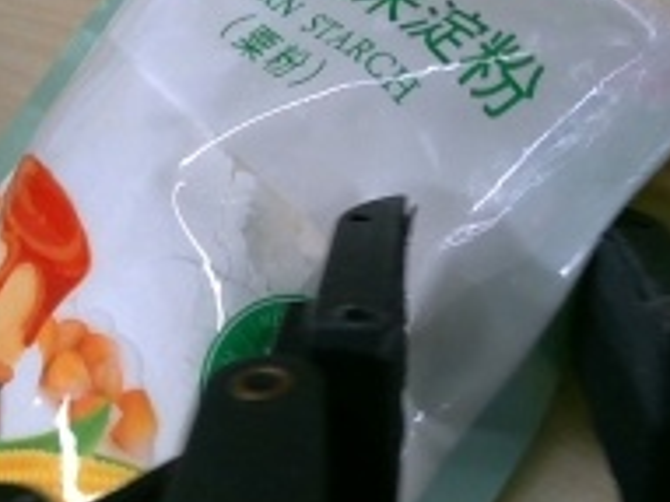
<question>Give an estimate of the distance between the spot at pixel (391, 401) and the spot at pixel (415, 201). Use millimeters.</question>
<answer>30 mm</answer>
<question>Check which of the spot at pixel (110, 454) and the spot at pixel (236, 493) is farther from the camera.</question>
<answer>the spot at pixel (110, 454)</answer>
<question>Work out how far the spot at pixel (285, 184) is from the camera's viewpoint. Use millimeters.</question>
<answer>95 mm</answer>
